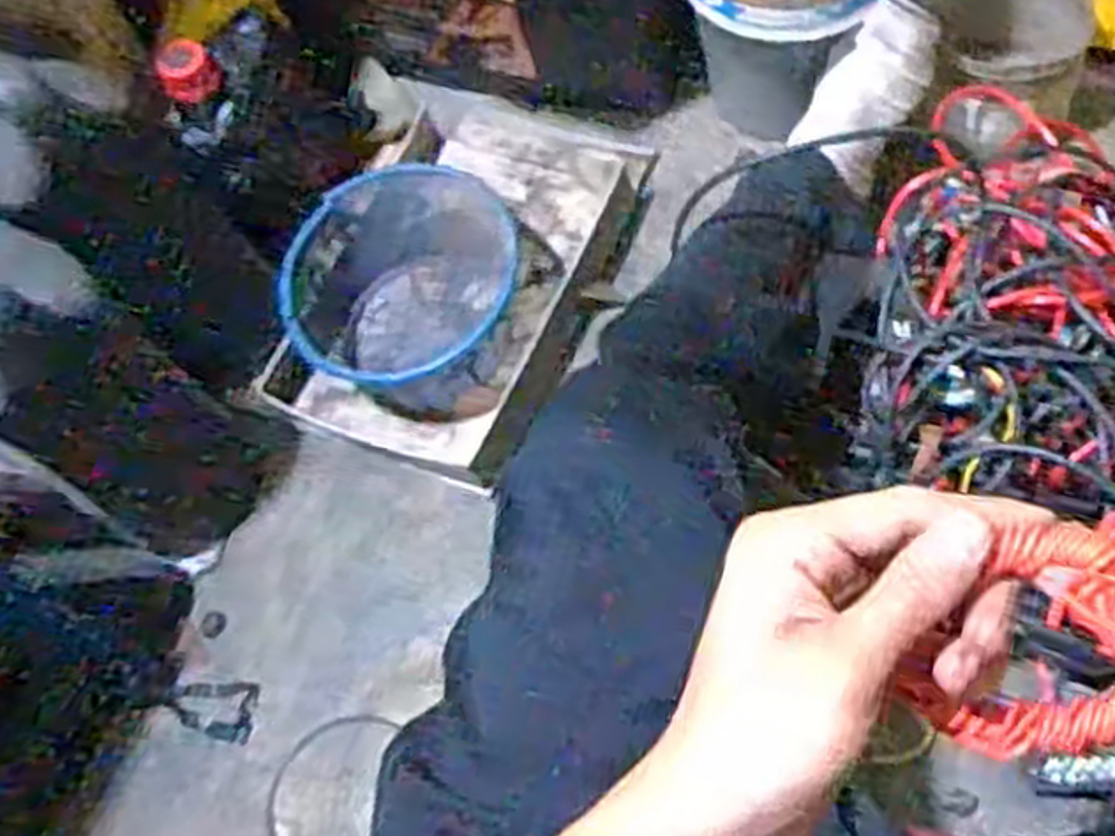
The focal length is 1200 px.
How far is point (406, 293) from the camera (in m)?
0.946
